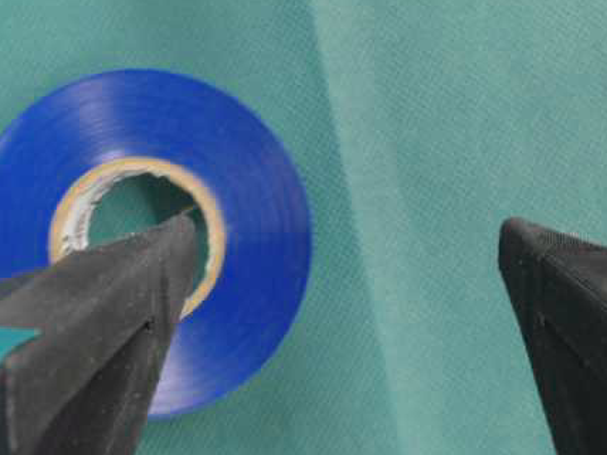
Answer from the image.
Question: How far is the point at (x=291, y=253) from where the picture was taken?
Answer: 193 mm

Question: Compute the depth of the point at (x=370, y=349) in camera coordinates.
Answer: 211 mm

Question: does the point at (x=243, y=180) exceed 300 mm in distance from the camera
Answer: Nope

